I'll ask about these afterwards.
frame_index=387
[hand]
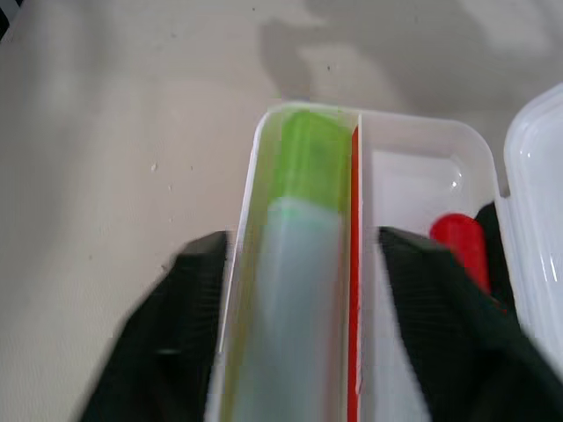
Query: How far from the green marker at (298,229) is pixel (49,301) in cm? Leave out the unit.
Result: 9.5
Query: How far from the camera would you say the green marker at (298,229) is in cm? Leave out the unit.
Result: 12.2
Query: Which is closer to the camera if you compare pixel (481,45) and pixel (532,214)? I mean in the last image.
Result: pixel (532,214)
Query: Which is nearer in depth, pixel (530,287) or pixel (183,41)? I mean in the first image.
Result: pixel (530,287)
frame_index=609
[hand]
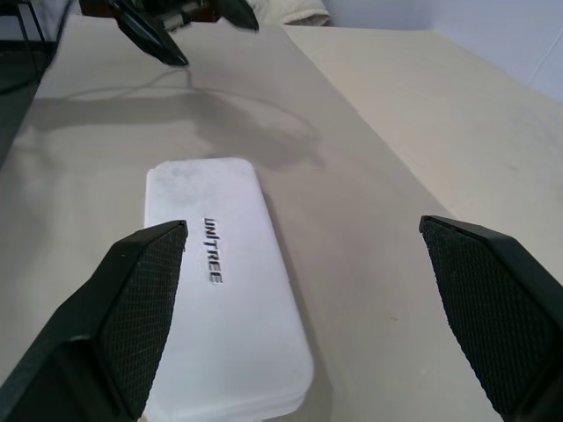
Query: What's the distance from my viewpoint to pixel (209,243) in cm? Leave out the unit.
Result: 22.8
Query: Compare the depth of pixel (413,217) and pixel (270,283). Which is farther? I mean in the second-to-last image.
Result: pixel (413,217)
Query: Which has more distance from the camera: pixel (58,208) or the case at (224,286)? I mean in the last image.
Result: pixel (58,208)
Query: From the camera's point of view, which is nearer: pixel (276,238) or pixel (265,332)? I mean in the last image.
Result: pixel (265,332)
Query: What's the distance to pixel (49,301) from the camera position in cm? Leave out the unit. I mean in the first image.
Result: 12.6
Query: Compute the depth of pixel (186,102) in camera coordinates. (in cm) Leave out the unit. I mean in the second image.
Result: 42.1
